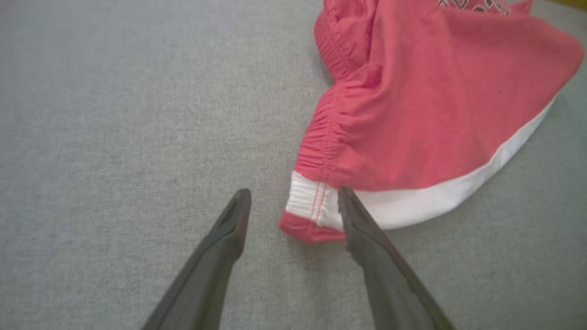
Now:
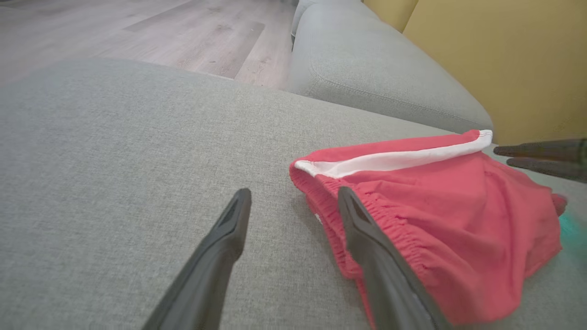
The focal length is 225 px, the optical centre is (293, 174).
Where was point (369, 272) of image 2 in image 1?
on the gripper
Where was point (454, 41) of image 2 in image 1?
out of view
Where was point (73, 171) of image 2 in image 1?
[96, 54]
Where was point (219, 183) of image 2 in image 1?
[224, 39]
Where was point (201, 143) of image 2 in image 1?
[196, 14]
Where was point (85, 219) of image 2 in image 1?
[126, 81]
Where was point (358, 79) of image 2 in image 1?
out of view
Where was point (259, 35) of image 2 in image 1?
out of view
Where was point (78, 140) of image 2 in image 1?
[86, 34]
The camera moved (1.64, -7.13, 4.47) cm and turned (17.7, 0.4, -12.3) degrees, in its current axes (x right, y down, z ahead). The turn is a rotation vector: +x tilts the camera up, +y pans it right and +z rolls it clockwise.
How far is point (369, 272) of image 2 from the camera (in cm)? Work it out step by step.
In image 1: it moves with the camera, so can't triangulate
Depth by eye ≈ 7.4 cm
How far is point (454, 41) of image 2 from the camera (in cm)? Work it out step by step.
In image 1: out of view, so can't triangulate
Depth by eye ≈ 87.6 cm
